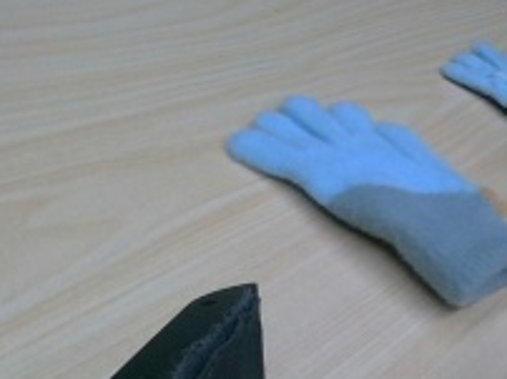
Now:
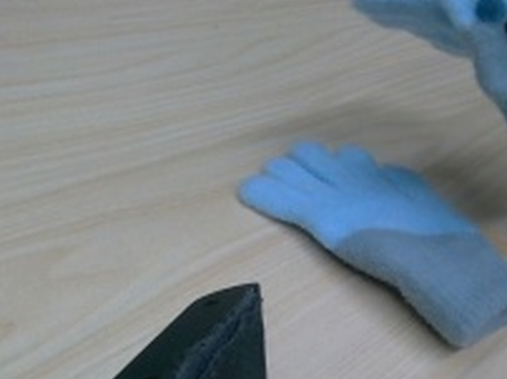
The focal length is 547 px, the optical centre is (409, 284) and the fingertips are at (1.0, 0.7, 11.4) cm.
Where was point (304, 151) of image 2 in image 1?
[298, 106]
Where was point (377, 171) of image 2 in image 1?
[374, 128]
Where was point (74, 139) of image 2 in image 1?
[54, 87]
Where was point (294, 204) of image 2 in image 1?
[287, 159]
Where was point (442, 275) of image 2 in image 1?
[441, 233]
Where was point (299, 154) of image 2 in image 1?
[293, 109]
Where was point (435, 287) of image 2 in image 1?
[433, 245]
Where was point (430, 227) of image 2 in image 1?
[428, 185]
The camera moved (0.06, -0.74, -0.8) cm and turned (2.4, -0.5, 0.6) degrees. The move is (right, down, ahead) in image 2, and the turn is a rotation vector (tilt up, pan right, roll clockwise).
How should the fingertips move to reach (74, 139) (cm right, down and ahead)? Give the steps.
In image 1: (54, 87)
Lens distortion: small
With the camera's turn undone = (54, 87) rotated by (-2.4, 0.5, -0.6) degrees = (64, 117)
Shift in y = 117 − 139 = -22 px
Pixels from centre = 117 − 284 = -167 px
Depth = (focal length × move down − pixels from centre × move ahead) ÷ shift = (547 × (-0.74) − (-167) × (-0.8)) ÷ (-22) = (-404.78 − 133.6) ÷ (-22) = -538.38 ÷ (-22) = 24.5 cm
Right of the camera ≈ -15.2 cm
Down from the camera ≈ -6.6 cm
Offset = (right, down, depth) − fingertips = (-15.2, -6.6, 24.5) − (1.0, 0.7, 11.4) = (-16.2, -7.3, 13.1) cm
Between the fingers? no
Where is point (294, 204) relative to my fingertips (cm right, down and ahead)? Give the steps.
In image 1: (287, 159)
Lens distortion: small
With the camera's turn undone = (287, 159) rotated by (-2.4, 0.5, -0.6) degrees = (292, 184)
Shift in y = 184 − 204 = -20 px
Pixels from centre = 184 − 284 = -100 px
Depth = (focal length × move down − pixels from centre × move ahead) ÷ shift = (547 × (-0.74) − (-100) × (-0.8)) ÷ (-20) = (-404.78 − 80) ÷ (-20) = -484.78 ÷ (-20) = 24.2 cm
Right of the camera = (x − centre x) × depth ÷ focal length = (294 − 409) × 24.2 ÷ 547 = -5.1 cm
Down from the camera = (y − centre y) × depth ÷ focal length = (204 − 284) × 24.2 ÷ 547 = -3.5 cm
Offset = (right, down, depth) − fingertips = (-5.1, -3.5, 24.2) − (1.0, 0.7, 11.4) = (-6.1, -4.2, 12.8) cm
Between the fingers? no
